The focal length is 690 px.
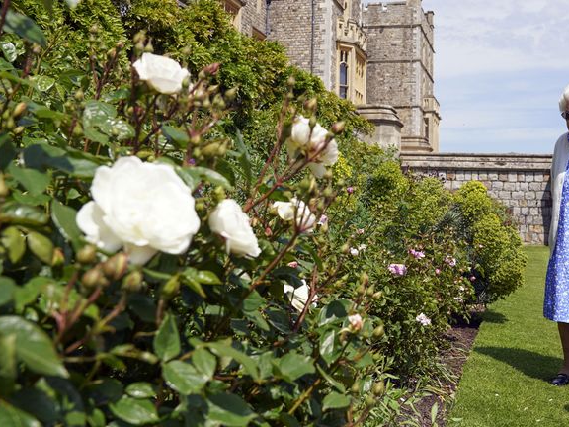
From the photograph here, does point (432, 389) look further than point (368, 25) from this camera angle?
No

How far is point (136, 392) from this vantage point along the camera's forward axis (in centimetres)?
105

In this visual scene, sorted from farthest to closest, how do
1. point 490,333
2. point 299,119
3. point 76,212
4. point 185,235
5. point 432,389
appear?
point 490,333, point 432,389, point 299,119, point 76,212, point 185,235

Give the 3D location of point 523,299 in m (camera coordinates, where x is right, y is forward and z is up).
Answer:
(3.05, 8.77, -1.11)

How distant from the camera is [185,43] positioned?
866cm

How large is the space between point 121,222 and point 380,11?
32.2m

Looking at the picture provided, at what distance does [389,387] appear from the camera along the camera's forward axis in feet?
13.0

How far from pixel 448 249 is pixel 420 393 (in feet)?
5.27

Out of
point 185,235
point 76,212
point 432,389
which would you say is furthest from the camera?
point 432,389

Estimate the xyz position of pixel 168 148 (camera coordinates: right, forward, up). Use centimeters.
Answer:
(-27, 163, 15)

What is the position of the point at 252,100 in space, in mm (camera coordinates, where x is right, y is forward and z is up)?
(-472, 10121, 1666)

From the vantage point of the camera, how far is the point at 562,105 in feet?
14.7

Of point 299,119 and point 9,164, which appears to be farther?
point 299,119

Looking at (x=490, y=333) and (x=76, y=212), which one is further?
(x=490, y=333)

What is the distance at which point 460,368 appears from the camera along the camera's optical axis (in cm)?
521

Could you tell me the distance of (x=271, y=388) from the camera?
1.32 m

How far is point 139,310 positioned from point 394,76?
31.4 metres

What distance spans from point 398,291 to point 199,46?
5.29 metres

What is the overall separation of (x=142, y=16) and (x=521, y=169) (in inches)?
532

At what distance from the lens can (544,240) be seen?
62.9 feet

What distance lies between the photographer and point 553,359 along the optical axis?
563 centimetres

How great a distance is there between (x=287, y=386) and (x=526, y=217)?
19106 millimetres

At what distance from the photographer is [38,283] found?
3.01ft
